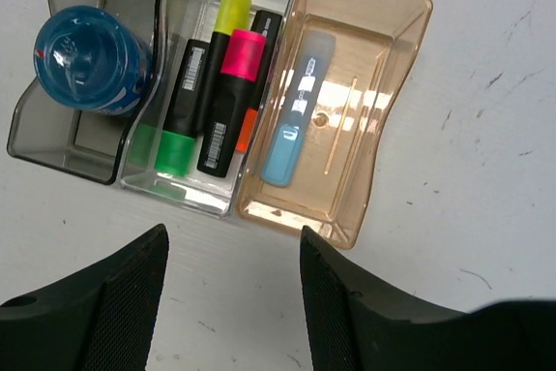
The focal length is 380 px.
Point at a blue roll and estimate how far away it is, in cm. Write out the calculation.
Pixel: (89, 61)
Endpoints: (83, 109), (103, 9)
Apparent span = √((103 − 83)² + (109 − 9)²) = 102 px
True span ≈ 6.3 cm
Distance from the camera = focal length × true span ÷ apparent span = 380 × 6.3 ÷ 102 = 23.5 cm
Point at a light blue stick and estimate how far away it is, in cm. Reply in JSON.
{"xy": [292, 118], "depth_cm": 28.2}
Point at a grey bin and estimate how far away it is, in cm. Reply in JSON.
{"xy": [85, 142], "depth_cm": 31.6}
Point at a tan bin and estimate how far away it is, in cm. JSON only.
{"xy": [384, 12], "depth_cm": 25.2}
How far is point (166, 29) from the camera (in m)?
0.252
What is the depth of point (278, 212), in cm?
30.7
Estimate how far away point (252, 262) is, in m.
0.313
